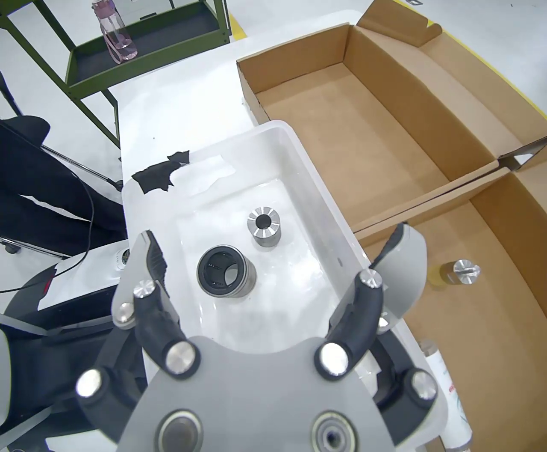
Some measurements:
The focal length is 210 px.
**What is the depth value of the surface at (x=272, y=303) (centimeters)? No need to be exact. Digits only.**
25

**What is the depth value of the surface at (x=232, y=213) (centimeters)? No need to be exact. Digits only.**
30

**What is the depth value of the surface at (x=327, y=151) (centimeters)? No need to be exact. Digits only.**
31

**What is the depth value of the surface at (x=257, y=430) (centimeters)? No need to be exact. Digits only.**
4

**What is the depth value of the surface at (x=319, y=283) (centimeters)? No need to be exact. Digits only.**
25

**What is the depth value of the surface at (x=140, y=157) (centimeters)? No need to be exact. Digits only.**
36

